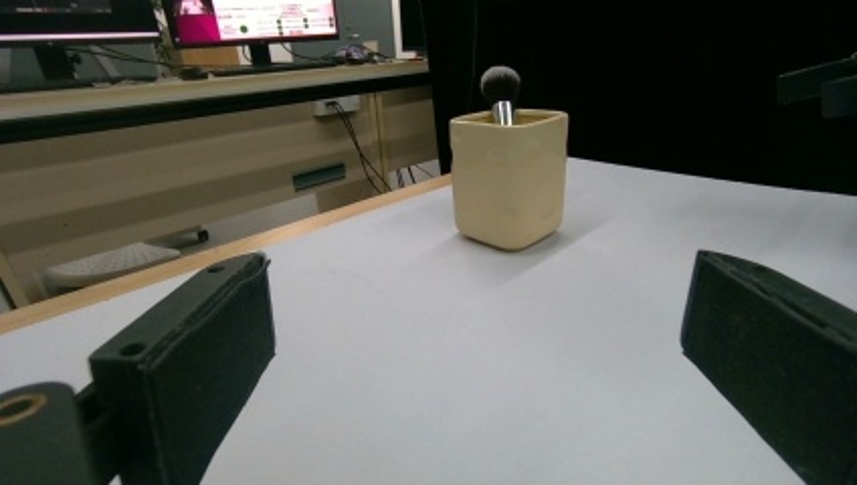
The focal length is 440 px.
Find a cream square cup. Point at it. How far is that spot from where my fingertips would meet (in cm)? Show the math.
Where the fingertips would meet: pixel (466, 271), depth ~ 11.4 cm
Cream square cup: pixel (510, 176), depth ~ 35.1 cm
Forward = object depth - fingertip depth = 35.1 - 11.4 = 23.7 cm
Right of the fingertips ~ 5.5 cm
Down from the fingertips ~ -6.0 cm
Total distance = sqrt(forward**2 + right**2 + down**2) = sqrt(23.7**2 + 5.5**2 + (-6.0)**2) = 25.1 cm
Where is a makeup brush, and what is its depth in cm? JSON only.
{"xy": [500, 89], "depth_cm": 40.3}
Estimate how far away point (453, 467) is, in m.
0.192
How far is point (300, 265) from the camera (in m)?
0.389
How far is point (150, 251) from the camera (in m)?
1.693
